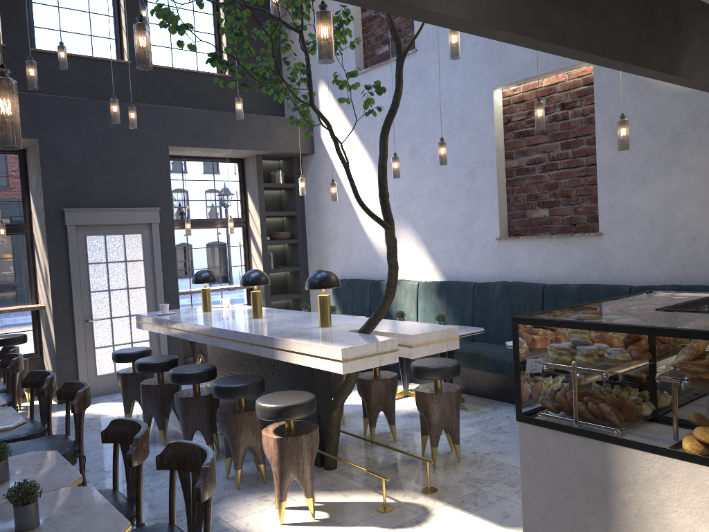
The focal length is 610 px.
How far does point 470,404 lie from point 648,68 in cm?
363

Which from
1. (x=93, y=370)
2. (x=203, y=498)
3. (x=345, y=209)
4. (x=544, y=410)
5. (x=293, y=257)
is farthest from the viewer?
(x=293, y=257)

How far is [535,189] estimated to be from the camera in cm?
638

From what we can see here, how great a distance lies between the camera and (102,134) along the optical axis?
23.9 ft

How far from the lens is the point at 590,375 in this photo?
235 cm

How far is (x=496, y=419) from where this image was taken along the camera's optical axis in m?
5.49

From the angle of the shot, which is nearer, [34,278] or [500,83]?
[500,83]

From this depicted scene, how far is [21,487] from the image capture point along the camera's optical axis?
2054 millimetres

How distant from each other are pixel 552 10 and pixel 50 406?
3911 mm

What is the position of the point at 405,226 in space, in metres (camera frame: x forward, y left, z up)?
(7.75, -0.64, 0.58)

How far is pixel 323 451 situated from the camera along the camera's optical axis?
15.0ft

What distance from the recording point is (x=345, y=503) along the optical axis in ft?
12.8

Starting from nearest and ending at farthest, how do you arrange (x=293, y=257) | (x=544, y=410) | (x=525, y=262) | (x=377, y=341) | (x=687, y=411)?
(x=687, y=411) < (x=544, y=410) < (x=377, y=341) < (x=525, y=262) < (x=293, y=257)

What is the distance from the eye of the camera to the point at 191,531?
253 cm

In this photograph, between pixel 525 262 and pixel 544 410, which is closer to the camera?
pixel 544 410

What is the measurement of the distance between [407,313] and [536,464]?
4.98 metres

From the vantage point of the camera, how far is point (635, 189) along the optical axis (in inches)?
213

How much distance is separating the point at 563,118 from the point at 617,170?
0.88 m

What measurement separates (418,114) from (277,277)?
3.59 meters

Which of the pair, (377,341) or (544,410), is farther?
(377,341)

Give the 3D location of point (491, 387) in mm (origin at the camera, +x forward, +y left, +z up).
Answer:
(6141, -1375, -1157)

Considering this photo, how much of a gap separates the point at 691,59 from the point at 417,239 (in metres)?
4.21

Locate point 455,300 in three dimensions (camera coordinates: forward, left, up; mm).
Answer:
(6931, -1137, -329)
